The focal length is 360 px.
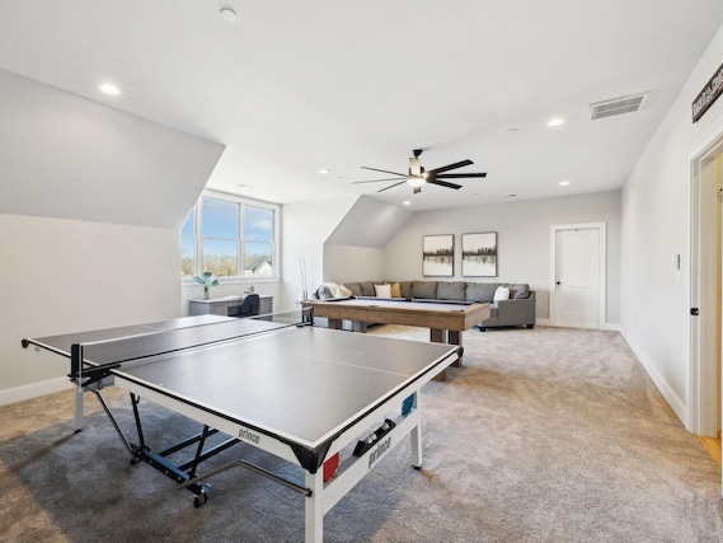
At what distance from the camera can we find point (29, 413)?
2867 millimetres

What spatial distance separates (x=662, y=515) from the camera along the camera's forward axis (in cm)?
184

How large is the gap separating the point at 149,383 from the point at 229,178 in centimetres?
475

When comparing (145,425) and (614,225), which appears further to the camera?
(614,225)

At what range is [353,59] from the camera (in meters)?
2.42

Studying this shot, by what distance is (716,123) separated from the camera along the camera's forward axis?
224 cm

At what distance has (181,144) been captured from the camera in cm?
370

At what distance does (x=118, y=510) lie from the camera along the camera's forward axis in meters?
1.73

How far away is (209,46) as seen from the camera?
2.23 m

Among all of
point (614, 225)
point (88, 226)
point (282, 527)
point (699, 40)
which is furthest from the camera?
point (614, 225)

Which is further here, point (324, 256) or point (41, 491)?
point (324, 256)

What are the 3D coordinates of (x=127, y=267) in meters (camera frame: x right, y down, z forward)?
(-2.69, -0.04, 3.95)

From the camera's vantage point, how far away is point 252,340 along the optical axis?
2.37 metres

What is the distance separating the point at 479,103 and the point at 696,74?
145cm

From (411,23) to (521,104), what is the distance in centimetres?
158

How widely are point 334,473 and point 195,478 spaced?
3.00ft

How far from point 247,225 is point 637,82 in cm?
614

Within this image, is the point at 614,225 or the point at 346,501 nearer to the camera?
the point at 346,501

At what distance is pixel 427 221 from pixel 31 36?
772 cm

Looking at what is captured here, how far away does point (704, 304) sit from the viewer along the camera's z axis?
8.69 feet

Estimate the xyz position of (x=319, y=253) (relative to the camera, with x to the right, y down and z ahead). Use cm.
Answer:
(-89, -37, 740)

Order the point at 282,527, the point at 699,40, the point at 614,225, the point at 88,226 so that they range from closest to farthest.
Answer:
the point at 282,527
the point at 699,40
the point at 88,226
the point at 614,225

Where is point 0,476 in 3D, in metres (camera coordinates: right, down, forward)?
(-2.13, 1.21, 2.00)
